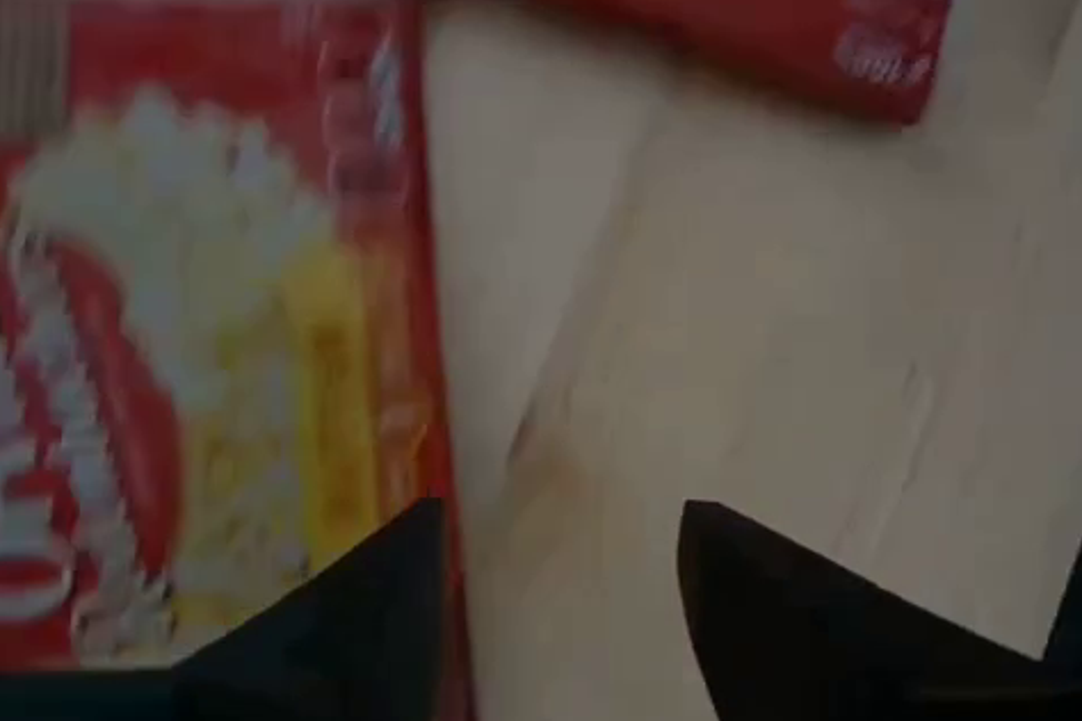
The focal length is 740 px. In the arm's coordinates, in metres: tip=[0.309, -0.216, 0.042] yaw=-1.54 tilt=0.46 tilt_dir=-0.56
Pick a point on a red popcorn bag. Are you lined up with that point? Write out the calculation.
Red popcorn bag: pixel (836, 42)
Spot straight below the gripper: (497, 503)
Gap right in the picture ≈ 0.073 m
Gap up in the picture ≈ 0.099 m
Picture right, in the arm's axes = (cos(yaw), sin(yaw)) = (cos(-1.54), sin(-1.54)) = (0.031, -1.000)
Picture up, in the arm's axes = (-sin(yaw), cos(yaw)) = (1.000, 0.031)
Move = gap right * picture right + gap up * picture up = 0.073 * (0.031, -1.000) + 0.099 * (1.000, 0.031) = (0.101, -0.070) m
New position = tip + move = (0.309, -0.216) + (0.101, -0.070) = (0.410, -0.286) m
Length of the move = sqrt(0.101^2 + (-0.070)^2) = 0.123 m
Lined up (within 0.02 m)? 0.123 >= 0.02, so no
